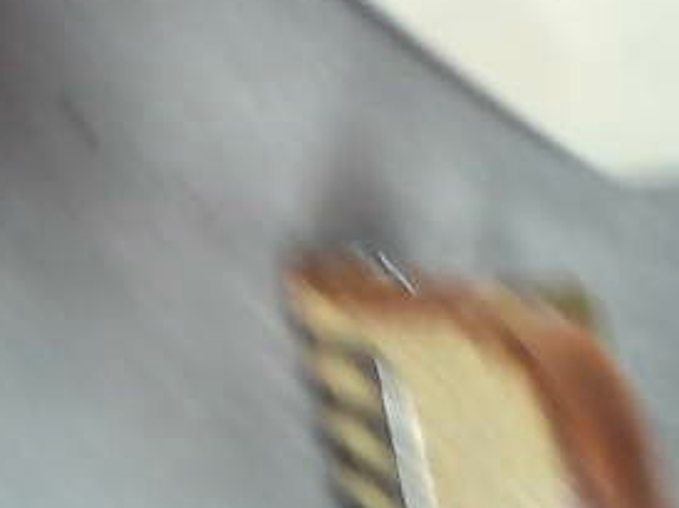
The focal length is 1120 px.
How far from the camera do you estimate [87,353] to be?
0.300 meters

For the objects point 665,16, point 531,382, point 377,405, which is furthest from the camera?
point 377,405

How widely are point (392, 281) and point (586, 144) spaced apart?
81mm

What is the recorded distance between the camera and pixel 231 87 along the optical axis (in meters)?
0.326

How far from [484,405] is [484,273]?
11.6 centimetres

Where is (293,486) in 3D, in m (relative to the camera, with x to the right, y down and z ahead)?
(-0.014, 0.070, 0.335)

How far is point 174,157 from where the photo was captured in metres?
0.315

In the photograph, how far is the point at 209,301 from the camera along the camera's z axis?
1.051 feet

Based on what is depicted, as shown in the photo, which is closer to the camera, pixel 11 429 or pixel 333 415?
pixel 11 429

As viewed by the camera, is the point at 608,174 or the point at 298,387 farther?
the point at 608,174

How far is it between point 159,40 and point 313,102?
0.051 metres

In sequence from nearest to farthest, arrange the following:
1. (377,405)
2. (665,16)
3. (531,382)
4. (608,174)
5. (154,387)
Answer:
(531,382), (665,16), (154,387), (377,405), (608,174)

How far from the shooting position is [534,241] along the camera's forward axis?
0.390m

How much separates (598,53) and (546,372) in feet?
0.352

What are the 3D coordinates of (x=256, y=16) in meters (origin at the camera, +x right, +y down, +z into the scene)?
(-0.024, -0.069, 0.331)

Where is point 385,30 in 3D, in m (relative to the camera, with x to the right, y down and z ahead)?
(0.014, -0.069, 0.357)

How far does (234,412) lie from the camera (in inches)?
12.75

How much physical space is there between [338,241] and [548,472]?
0.389ft

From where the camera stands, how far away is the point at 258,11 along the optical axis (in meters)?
0.332

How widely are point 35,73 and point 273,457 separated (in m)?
0.128

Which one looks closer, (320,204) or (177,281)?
(177,281)

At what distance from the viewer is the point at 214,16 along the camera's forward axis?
0.324 meters

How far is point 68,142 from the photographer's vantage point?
0.298 metres
